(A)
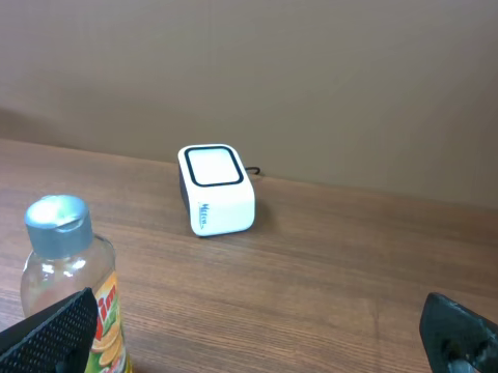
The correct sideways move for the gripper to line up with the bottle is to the left.
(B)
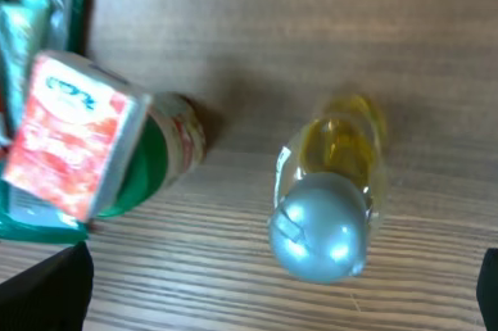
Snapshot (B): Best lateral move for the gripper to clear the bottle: left.
